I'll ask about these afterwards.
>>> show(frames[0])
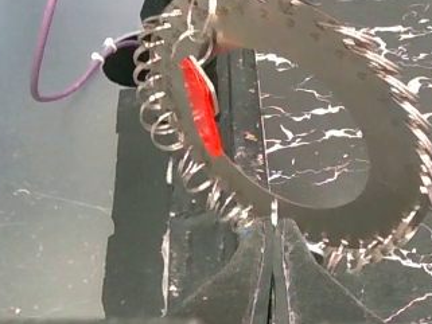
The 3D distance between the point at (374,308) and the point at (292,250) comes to 35.9 cm.
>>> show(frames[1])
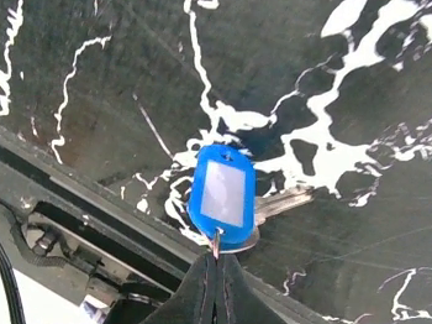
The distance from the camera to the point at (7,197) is 29.3 cm.
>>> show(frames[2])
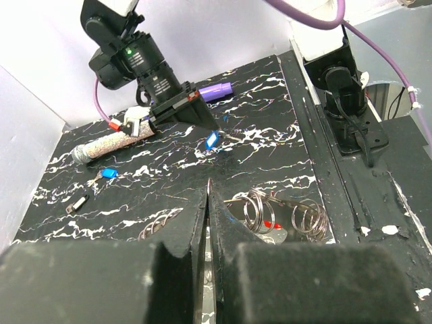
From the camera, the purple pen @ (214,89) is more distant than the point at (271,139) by 11.9 cm.
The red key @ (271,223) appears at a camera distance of 40.2 cm.
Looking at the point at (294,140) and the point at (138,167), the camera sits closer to the point at (294,140).
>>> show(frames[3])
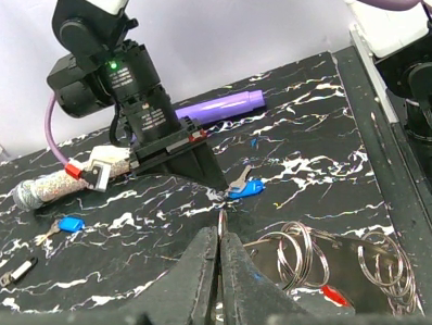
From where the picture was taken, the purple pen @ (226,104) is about 67.3 cm away.
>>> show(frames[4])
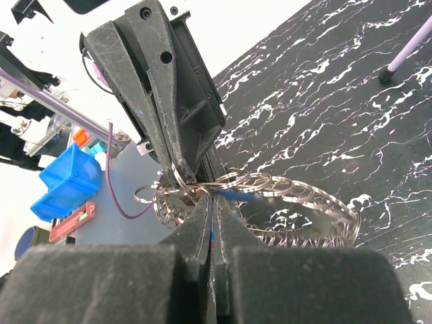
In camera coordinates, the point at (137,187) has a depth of 74.4 cm.
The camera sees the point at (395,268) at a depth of 33.6 cm.
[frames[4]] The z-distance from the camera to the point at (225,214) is 10.9 cm.
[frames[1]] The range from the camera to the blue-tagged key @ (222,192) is 15.9 cm.
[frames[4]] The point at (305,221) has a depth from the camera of 42.9 cm.
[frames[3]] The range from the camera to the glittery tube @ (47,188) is 69.3 cm.
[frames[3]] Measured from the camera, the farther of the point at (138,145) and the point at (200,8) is the point at (200,8).
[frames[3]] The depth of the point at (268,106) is 67.2 cm.
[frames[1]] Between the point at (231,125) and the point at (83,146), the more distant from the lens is the point at (83,146).
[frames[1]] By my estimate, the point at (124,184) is 23.3 cm from the camera.
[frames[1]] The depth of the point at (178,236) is 24.8 cm.
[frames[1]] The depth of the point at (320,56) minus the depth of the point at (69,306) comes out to -23.1 cm.
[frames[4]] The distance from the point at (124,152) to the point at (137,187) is 19.3 cm.
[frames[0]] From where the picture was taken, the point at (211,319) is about 8.0 cm away.
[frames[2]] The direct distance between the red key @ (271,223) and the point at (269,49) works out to 46.8 cm.
